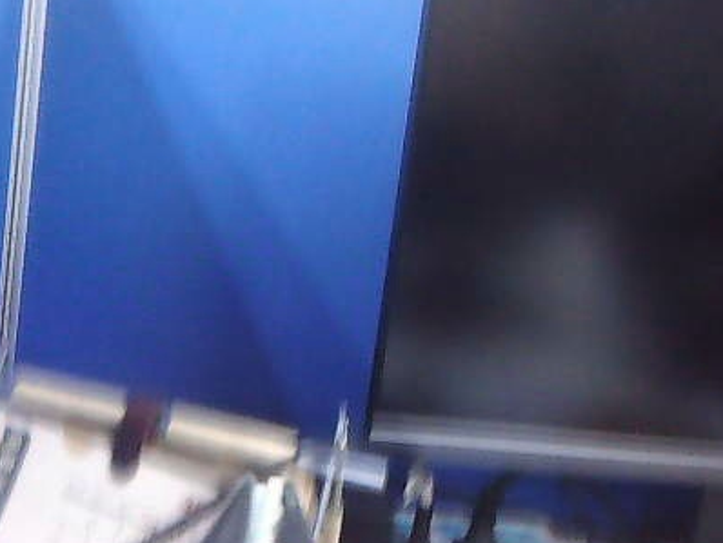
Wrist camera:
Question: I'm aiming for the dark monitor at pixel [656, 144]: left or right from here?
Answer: right

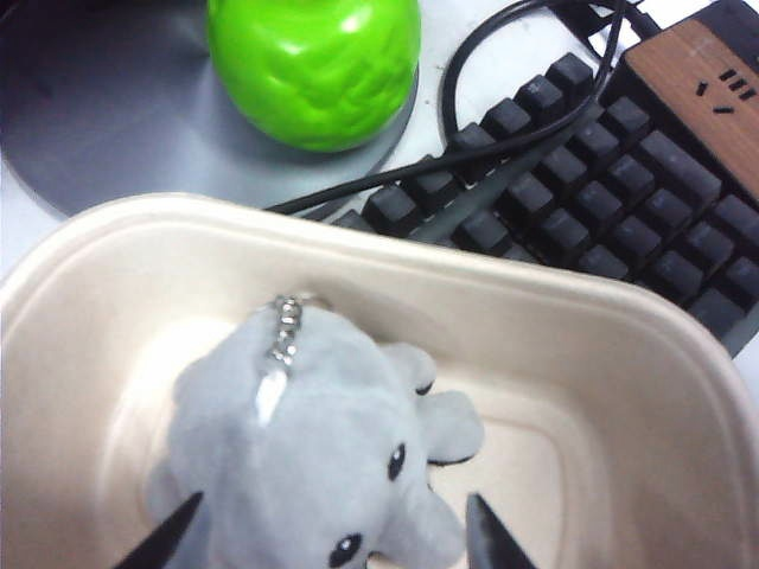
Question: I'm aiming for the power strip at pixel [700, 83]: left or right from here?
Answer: right

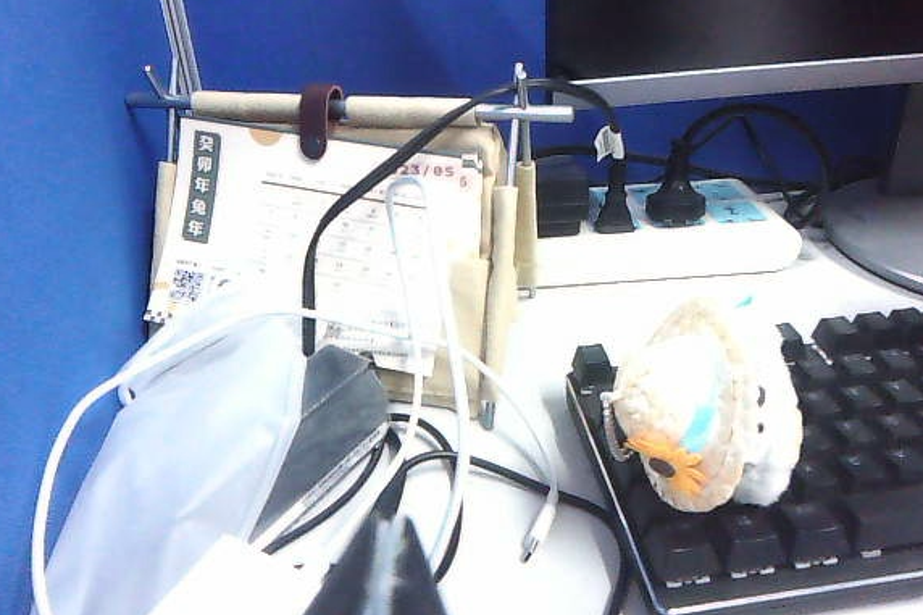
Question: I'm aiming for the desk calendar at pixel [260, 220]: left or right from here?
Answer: left

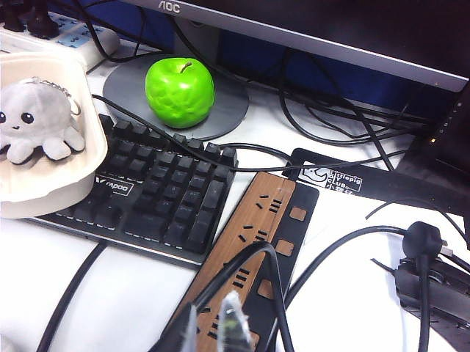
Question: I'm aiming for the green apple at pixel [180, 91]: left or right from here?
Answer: left

